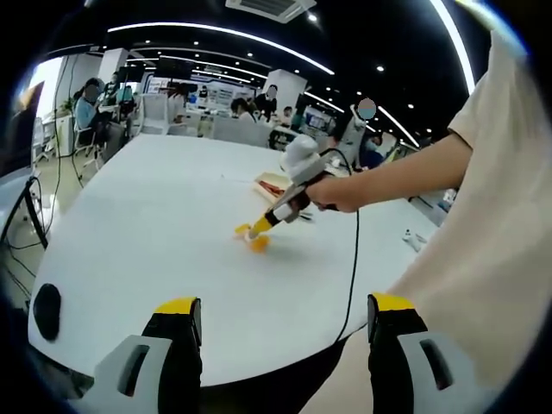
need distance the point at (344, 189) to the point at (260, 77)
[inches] roughly 249.8 inches
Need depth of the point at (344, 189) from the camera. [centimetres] 28.5 centimetres or so.
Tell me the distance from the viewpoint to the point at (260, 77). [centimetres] Approximately 477.0 centimetres.
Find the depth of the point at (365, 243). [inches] Depth: 22.0 inches.
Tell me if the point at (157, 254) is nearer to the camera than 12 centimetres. No.
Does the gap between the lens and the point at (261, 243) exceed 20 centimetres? Yes.
